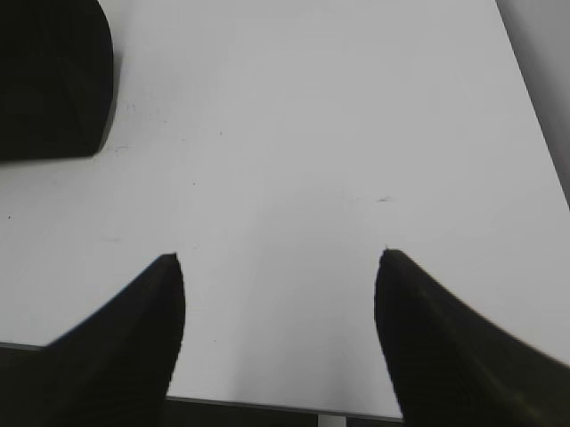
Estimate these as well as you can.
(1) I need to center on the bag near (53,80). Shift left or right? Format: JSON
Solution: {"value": "left"}
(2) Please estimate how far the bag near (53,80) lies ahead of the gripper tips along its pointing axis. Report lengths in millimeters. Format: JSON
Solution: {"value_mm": 239}
